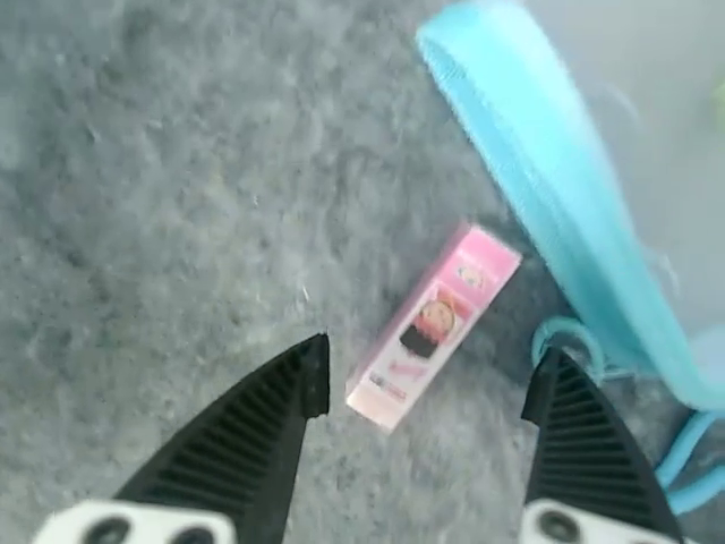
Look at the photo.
the small pink eraser @ (474, 266) real-world length: 63mm
the small pink eraser @ (474, 266) width across: 19mm
